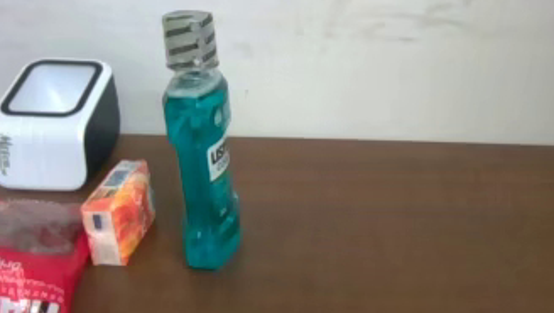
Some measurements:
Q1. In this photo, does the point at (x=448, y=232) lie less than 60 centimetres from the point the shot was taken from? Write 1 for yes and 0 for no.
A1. 1

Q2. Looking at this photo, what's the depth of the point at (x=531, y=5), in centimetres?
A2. The point at (x=531, y=5) sits about 54.5 centimetres away.

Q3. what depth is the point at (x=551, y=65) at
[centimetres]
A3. Somewhere near 56.8 centimetres.

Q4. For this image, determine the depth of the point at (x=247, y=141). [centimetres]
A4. 63.3 centimetres or so.

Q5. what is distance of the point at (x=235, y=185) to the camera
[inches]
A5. Estimated at 21.0 inches.

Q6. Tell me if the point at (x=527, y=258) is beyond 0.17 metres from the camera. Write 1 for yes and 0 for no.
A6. 1

